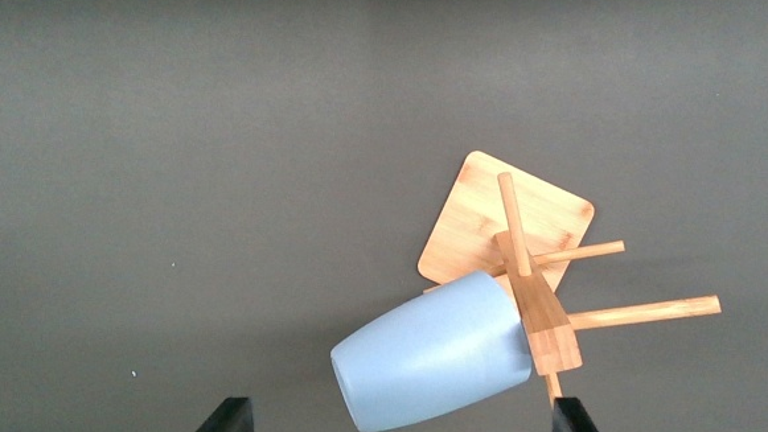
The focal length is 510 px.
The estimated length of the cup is 4.3 inches.
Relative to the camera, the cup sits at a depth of 11.5 inches.
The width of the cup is 2.8 inches.
